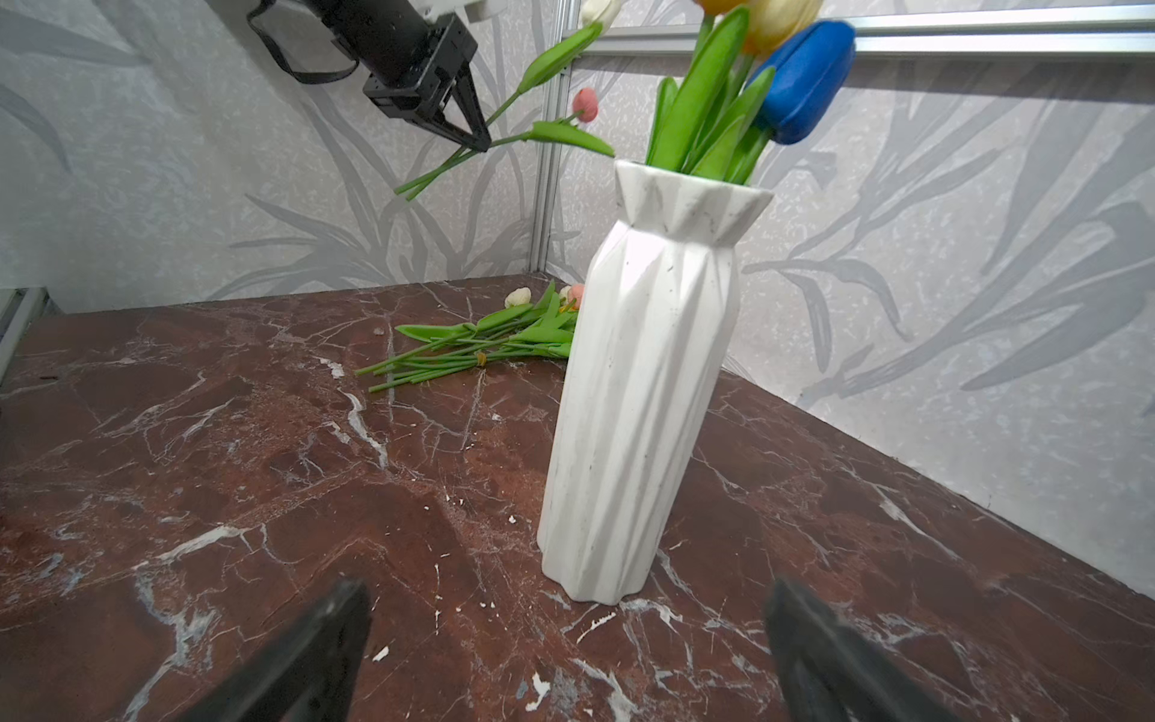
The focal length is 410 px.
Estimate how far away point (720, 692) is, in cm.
23.2
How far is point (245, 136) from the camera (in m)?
0.546
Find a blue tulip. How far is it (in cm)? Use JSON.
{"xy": [812, 64], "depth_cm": 16.0}
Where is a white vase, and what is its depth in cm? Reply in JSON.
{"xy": [659, 302], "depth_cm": 17.8}
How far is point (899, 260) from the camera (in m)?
0.471
